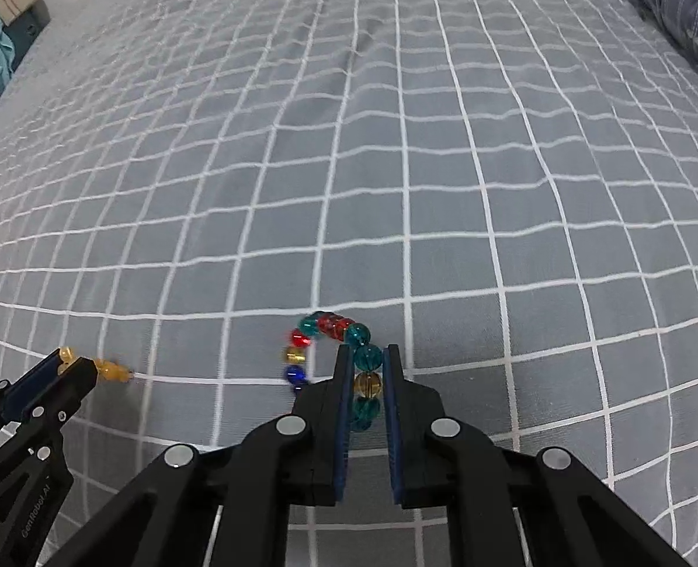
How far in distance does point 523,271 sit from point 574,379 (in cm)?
6.5

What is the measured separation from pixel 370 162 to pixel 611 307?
176 mm

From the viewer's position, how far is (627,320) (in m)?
0.156

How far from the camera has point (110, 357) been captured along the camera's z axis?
0.192m

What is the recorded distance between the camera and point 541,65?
26.1 cm

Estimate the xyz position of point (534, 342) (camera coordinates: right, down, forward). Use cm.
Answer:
(9.3, 3.1, 16.3)

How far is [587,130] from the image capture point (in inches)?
8.65

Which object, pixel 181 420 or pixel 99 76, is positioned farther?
pixel 99 76

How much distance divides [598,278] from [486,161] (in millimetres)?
107

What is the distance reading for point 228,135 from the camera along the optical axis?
26.4cm

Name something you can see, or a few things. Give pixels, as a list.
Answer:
- multicoloured bead bracelet (330, 350)

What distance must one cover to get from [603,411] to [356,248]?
162mm

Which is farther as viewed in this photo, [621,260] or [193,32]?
[193,32]

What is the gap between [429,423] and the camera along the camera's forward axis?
0.076 metres

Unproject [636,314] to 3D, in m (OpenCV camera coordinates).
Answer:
(0.162, 0.020, 0.156)

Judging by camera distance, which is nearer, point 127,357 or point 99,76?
point 127,357

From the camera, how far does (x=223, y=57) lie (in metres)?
0.330

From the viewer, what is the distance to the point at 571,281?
0.566ft
